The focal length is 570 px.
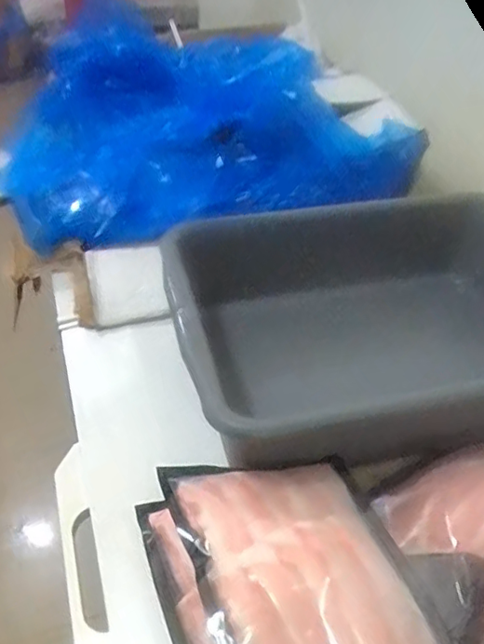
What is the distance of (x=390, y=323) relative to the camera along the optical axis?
0.915 meters

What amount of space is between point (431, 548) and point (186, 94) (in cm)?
101.5

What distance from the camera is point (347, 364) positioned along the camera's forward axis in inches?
36.30

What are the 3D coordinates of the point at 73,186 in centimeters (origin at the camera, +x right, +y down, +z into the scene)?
(-32.6, -26.1, 110.8)

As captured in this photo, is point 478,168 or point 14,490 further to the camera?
point 14,490

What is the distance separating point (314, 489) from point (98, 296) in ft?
1.537

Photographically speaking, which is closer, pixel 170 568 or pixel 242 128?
pixel 170 568

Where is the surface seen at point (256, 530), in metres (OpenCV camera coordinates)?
(0.013, 0.183, 0.500)

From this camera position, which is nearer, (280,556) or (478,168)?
(280,556)

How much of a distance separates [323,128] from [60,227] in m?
0.484

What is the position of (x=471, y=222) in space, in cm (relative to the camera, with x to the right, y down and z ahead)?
(33.8, -14.6, 85.7)

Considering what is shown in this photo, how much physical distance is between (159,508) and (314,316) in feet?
1.382

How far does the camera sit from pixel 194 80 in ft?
3.964

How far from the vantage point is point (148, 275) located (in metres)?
0.902

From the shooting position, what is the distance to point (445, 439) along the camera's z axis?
0.647 m

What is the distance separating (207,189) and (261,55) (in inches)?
11.26

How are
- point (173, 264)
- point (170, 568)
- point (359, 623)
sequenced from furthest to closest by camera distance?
point (173, 264), point (170, 568), point (359, 623)

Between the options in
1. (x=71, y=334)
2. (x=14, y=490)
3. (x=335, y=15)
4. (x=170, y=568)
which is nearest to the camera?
(x=170, y=568)

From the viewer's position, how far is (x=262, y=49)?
1.145 metres

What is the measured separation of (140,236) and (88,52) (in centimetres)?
34.0

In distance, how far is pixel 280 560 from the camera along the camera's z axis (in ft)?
1.563

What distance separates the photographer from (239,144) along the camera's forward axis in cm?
112.0

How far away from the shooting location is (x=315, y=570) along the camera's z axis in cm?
47.0
